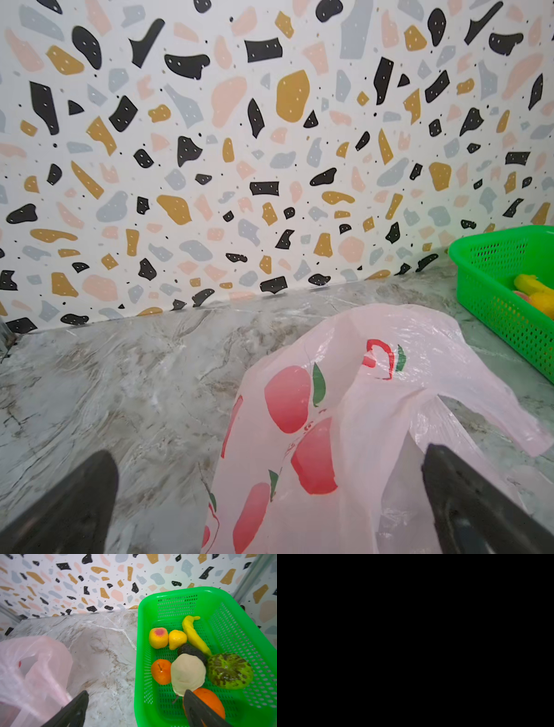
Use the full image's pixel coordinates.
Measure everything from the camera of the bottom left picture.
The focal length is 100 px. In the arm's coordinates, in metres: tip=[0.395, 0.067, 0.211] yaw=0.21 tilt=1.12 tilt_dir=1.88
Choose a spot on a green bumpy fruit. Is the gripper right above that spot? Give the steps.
Green bumpy fruit: pixel (229, 670)
Spot straight below the gripper: (147, 705)
Gap right in the picture ≈ 0.171 m
Gap up in the picture ≈ 0.052 m
Picture right, in the arm's axes = (cos(yaw), sin(yaw)) = (cos(0.21), sin(0.21)) = (0.978, 0.208)
Picture up, in the arm's axes = (-sin(yaw), cos(yaw)) = (-0.208, 0.978)
Move = gap right * picture right + gap up * picture up = 0.171 * (0.978, 0.208) + 0.052 * (-0.208, 0.978) = (0.156, 0.086) m
Target = tip + move = (0.395, 0.067) + (0.156, 0.086) = (0.551, 0.153) m
Length of the move = sqrt(0.156^2 + 0.086^2) = 0.178 m
Lined up (within 0.02 m)? 0.178 >= 0.02, so no
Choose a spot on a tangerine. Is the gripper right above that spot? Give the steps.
Tangerine: pixel (210, 700)
Spot straight below the gripper: (147, 705)
Gap right in the picture ≈ 0.121 m
Gap up in the picture ≈ 0.006 m
Picture right, in the arm's axes = (cos(yaw), sin(yaw)) = (cos(0.21), sin(0.21)) = (0.978, 0.208)
Picture up, in the arm's axes = (-sin(yaw), cos(yaw)) = (-0.208, 0.978)
Move = gap right * picture right + gap up * picture up = 0.121 * (0.978, 0.208) + 0.006 * (-0.208, 0.978) = (0.117, 0.031) m
Target = tip + move = (0.395, 0.067) + (0.117, 0.031) = (0.512, 0.098) m
Length of the move = sqrt(0.117^2 + 0.031^2) = 0.121 m
Lined up (within 0.02 m)? 0.121 >= 0.02, so no
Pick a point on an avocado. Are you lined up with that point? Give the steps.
Avocado: pixel (190, 650)
Spot straight below the gripper: (147, 705)
Gap right in the picture ≈ 0.119 m
Gap up in the picture ≈ 0.112 m
Picture right, in the arm's axes = (cos(yaw), sin(yaw)) = (cos(0.21), sin(0.21)) = (0.978, 0.208)
Picture up, in the arm's axes = (-sin(yaw), cos(yaw)) = (-0.208, 0.978)
Move = gap right * picture right + gap up * picture up = 0.119 * (0.978, 0.208) + 0.112 * (-0.208, 0.978) = (0.093, 0.134) m
Target = tip + move = (0.395, 0.067) + (0.093, 0.134) = (0.488, 0.201) m
Length of the move = sqrt(0.093^2 + 0.134^2) = 0.163 m
Lined up (within 0.02 m)? 0.163 >= 0.02, so no
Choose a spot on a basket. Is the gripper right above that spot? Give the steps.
Basket: pixel (138, 643)
Spot straight below the gripper: (147, 705)
Gap right in the picture ≈ -0.009 m
Gap up in the picture ≈ 0.119 m
Picture right, in the arm's axes = (cos(yaw), sin(yaw)) = (cos(0.21), sin(0.21)) = (0.978, 0.208)
Picture up, in the arm's axes = (-sin(yaw), cos(yaw)) = (-0.208, 0.978)
Move = gap right * picture right + gap up * picture up = -0.009 * (0.978, 0.208) + 0.119 * (-0.208, 0.978) = (-0.034, 0.115) m
Target = tip + move = (0.395, 0.067) + (-0.034, 0.115) = (0.361, 0.182) m
Length of the move = sqrt((-0.034)^2 + 0.115^2) = 0.120 m
Lined up (within 0.02 m)? 0.120 >= 0.02, so no
